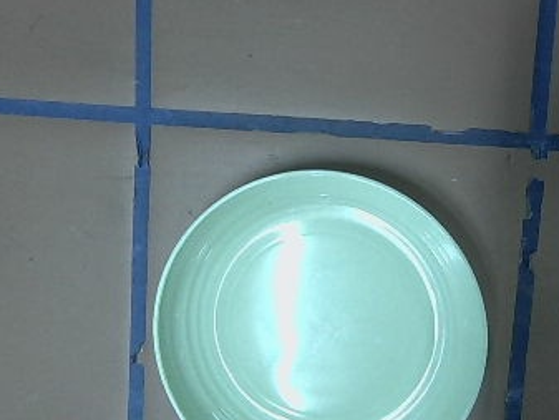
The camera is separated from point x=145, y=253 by 0.501 m.
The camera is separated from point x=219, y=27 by 0.470 m.
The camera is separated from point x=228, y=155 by 0.481 m.
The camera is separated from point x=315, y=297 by 0.480 m.
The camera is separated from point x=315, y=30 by 0.459 m.
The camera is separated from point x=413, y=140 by 0.458 m.
